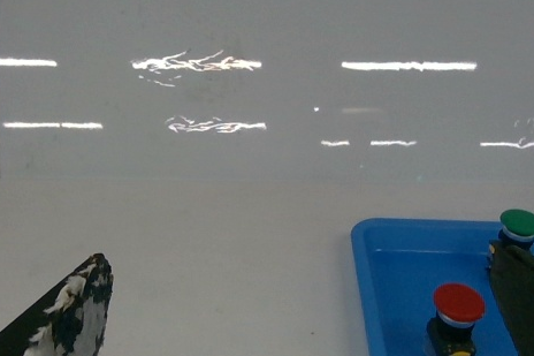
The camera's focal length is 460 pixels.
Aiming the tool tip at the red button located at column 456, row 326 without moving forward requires 14.2 centimeters right and 22.0 centimeters down.
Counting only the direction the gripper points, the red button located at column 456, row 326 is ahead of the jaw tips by 16.0 centimeters.
